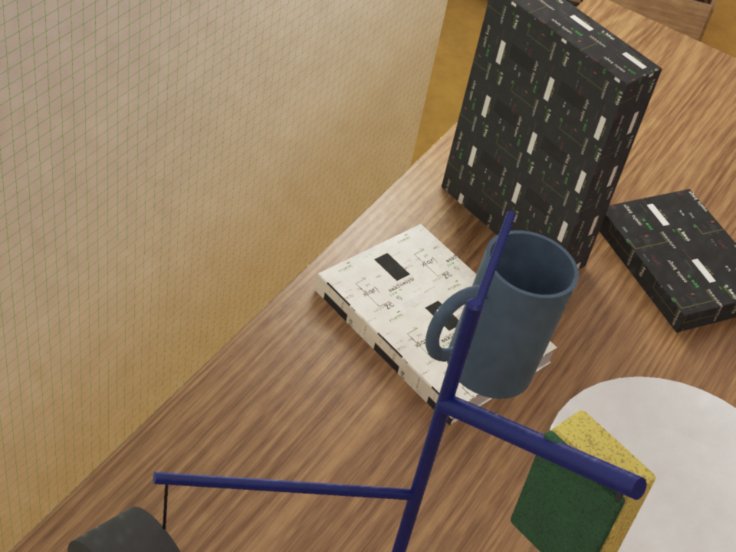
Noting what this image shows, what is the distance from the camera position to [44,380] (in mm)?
1417

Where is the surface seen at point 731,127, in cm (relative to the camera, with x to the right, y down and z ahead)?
(47.8, -19.5, 160.9)

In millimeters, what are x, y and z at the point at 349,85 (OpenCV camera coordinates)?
(-27, -276, 1776)

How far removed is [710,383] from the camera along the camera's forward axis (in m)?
1.281

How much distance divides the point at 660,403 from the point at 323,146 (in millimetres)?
745

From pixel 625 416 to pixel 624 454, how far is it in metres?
0.517

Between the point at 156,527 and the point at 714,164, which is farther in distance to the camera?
the point at 714,164

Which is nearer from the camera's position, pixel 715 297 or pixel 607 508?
pixel 607 508

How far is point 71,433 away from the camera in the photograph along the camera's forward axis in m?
1.546

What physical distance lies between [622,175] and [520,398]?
403 millimetres

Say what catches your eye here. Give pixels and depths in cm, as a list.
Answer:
- mug [510, 314]: 82.7 cm

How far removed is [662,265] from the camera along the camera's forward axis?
135.6 centimetres

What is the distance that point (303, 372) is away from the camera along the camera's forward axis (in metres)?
1.210

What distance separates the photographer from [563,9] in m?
1.233

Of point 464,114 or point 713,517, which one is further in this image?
point 464,114

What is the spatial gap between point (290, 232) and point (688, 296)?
71.0cm

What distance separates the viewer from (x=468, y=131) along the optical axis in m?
1.360

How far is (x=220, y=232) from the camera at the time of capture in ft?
5.375
